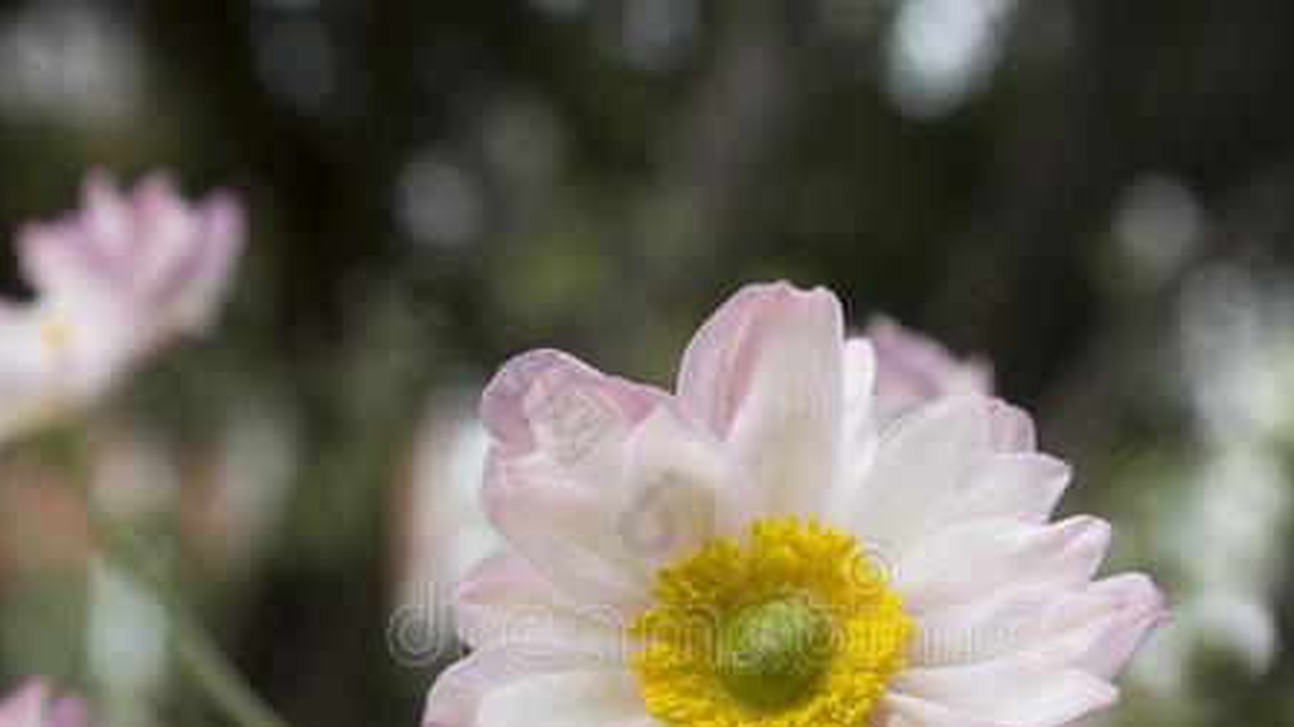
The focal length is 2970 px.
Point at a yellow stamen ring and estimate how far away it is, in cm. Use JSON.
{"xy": [769, 649], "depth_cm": 25.8}
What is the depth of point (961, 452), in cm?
24.7
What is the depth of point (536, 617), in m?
0.254
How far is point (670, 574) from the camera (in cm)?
26.0
